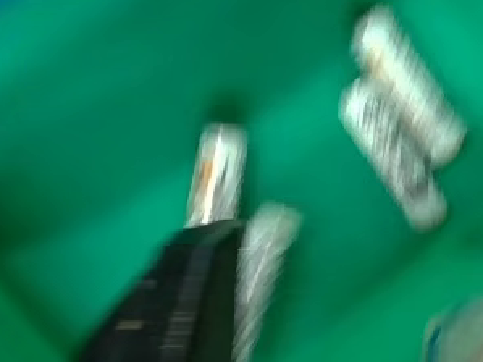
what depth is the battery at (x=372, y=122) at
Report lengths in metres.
about 0.214 metres
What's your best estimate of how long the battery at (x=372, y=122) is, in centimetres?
about 5.6 centimetres
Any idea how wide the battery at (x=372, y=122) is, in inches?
about 0.6 inches
